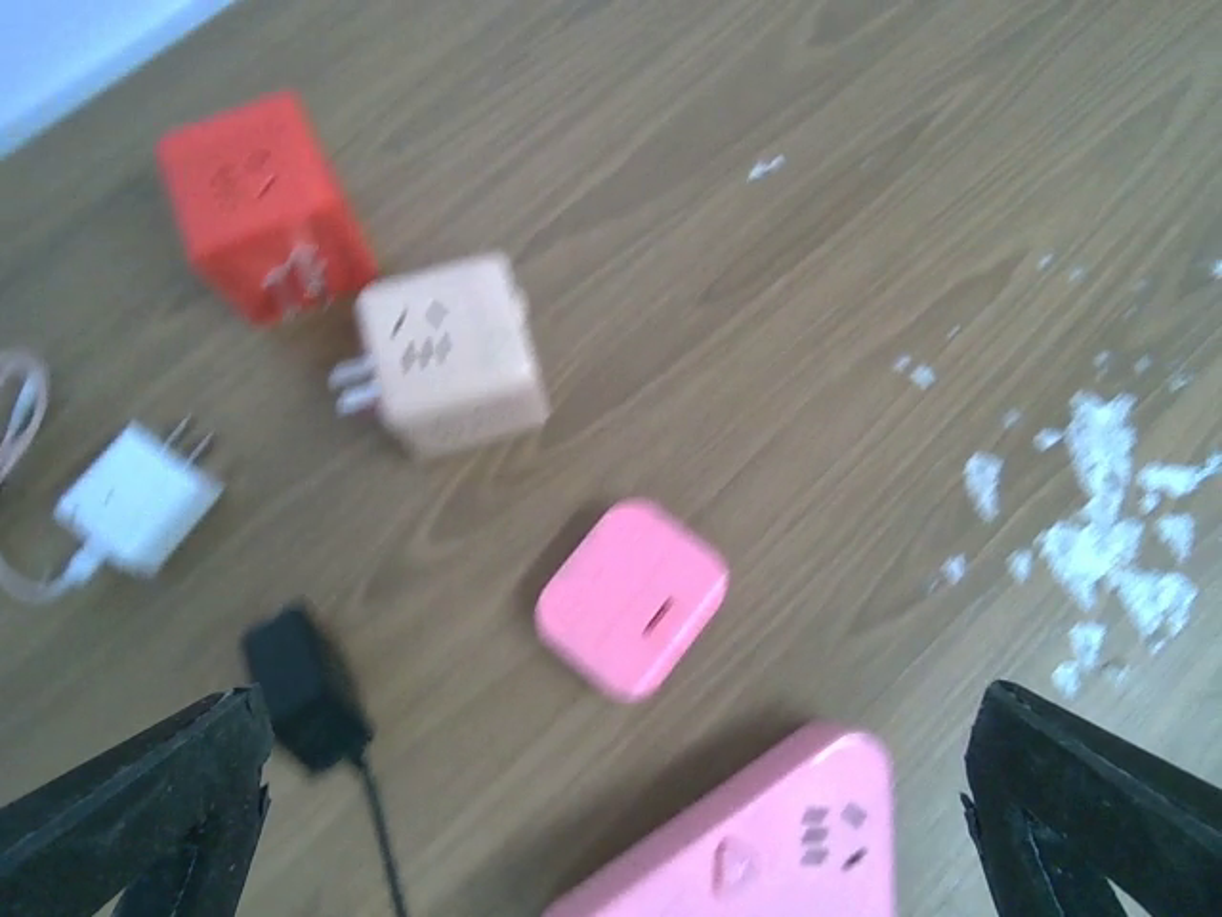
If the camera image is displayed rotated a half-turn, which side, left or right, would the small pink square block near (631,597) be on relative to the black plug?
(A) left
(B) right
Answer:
(A)
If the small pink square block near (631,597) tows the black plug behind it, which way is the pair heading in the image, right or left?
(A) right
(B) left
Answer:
(A)
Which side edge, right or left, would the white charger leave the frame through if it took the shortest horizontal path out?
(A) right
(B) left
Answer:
(B)
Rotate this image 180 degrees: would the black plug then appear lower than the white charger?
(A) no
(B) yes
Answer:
(A)
